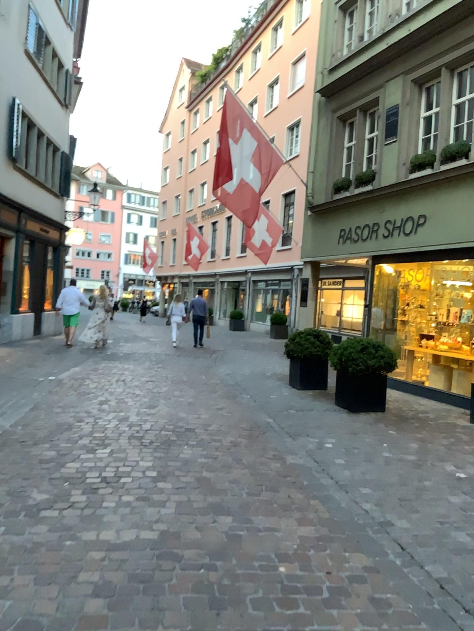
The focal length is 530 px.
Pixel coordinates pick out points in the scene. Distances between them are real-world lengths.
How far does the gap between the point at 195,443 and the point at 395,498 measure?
1.78 m

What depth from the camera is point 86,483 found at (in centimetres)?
363

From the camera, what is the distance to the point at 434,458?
188 inches

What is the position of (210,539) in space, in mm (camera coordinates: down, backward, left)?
(1271, -2896, 144)

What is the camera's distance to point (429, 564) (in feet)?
9.40

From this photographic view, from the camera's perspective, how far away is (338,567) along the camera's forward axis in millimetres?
2752

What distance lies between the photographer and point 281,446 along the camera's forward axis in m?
4.87

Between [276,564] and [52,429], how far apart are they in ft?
9.74

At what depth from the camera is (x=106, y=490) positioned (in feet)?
11.5

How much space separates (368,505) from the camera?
368cm

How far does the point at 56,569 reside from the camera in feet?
8.09

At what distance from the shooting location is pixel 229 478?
392 centimetres

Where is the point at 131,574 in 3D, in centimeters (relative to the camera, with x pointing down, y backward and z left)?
(124, -246, 49)

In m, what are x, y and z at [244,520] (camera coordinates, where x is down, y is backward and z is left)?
(1.29, -3.21, -0.05)
